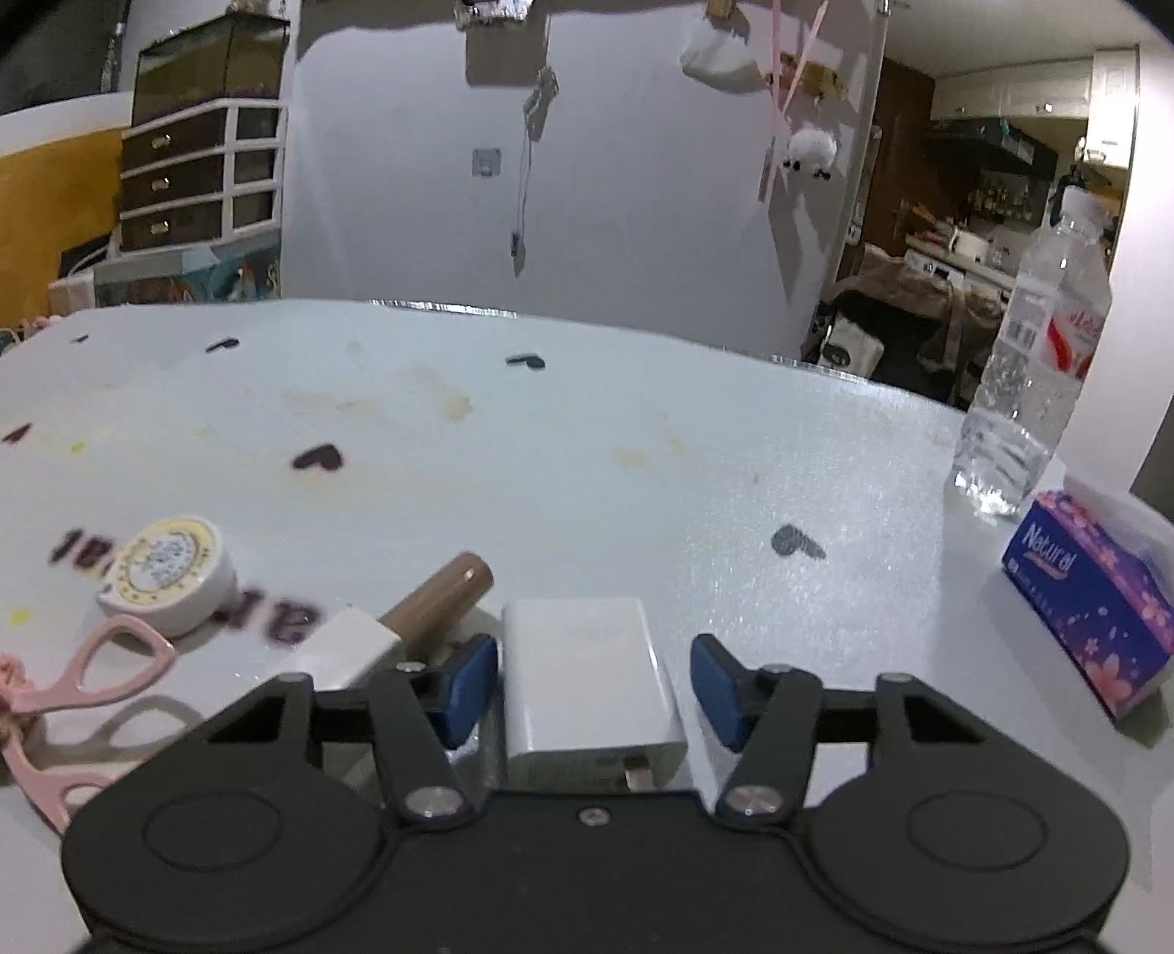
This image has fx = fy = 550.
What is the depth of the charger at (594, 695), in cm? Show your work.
Actual size ≈ 4.2 cm
Edge pixels: (504, 697), (673, 694)
Size in pixels = √((673 - 504)² + (697 - 694)²) = 169 px
Distance from the camera = focal length · actual size / size in pixels = 550 · 4.2 / 169 = 13.7 cm
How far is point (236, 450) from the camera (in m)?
0.24
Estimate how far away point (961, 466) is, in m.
0.31
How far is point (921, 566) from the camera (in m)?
0.23
